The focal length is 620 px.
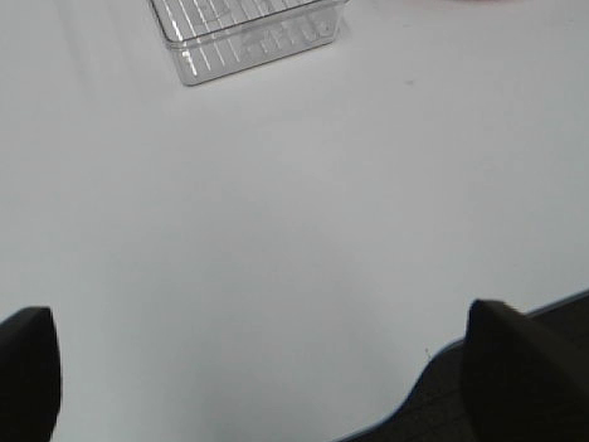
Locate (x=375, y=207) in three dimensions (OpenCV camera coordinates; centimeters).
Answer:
(5.1, -0.9, 39.7)

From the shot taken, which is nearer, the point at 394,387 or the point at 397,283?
the point at 394,387

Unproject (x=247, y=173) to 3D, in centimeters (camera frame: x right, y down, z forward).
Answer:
(-3.1, -3.2, 40.6)

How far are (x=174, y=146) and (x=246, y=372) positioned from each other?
0.523ft

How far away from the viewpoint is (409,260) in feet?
1.25

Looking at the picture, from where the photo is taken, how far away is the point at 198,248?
1.247 ft

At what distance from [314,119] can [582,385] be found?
35.2 cm

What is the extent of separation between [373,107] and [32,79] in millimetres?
247

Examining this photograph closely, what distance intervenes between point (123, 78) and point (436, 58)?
228 mm

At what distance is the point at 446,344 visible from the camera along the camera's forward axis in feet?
1.18

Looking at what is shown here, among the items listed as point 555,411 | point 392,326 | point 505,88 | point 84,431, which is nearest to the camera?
point 555,411

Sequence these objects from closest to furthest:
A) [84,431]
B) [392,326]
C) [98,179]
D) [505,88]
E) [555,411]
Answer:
[555,411], [84,431], [392,326], [98,179], [505,88]

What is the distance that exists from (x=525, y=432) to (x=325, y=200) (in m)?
0.30

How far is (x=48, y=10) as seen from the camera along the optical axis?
47.1 centimetres

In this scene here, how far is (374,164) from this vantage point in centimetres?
41.1

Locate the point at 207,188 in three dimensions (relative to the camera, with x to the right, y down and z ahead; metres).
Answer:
(-0.057, -0.021, 0.400)

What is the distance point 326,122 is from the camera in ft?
1.40

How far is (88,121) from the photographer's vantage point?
16.67 inches

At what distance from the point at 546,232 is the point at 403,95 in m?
0.13

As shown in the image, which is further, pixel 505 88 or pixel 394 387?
pixel 505 88

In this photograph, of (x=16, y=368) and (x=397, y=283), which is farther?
(x=397, y=283)

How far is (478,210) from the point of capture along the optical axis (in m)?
0.40

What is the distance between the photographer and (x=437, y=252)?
0.38 meters
